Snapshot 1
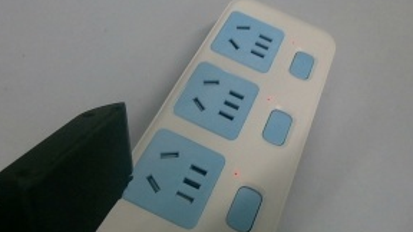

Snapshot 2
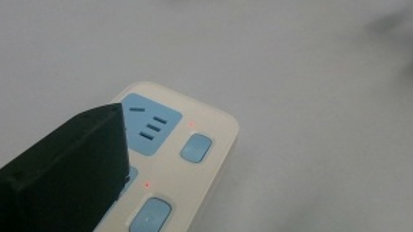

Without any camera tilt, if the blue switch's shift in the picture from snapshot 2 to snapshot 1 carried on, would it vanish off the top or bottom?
bottom

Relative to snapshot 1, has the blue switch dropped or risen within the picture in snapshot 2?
risen

